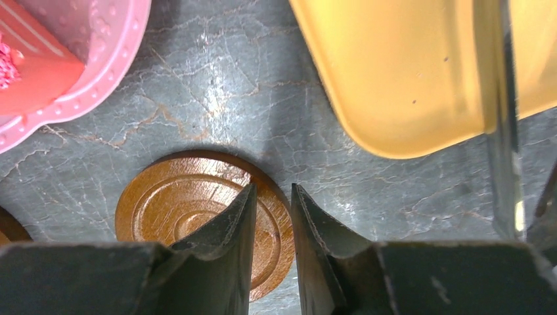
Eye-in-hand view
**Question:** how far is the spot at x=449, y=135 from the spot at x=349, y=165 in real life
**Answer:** Roughly 5.1 cm in a straight line.

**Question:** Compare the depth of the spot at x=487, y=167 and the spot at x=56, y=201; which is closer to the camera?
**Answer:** The spot at x=487, y=167, I think.

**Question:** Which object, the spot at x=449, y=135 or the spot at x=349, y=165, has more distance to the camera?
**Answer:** The spot at x=349, y=165, I'd say.

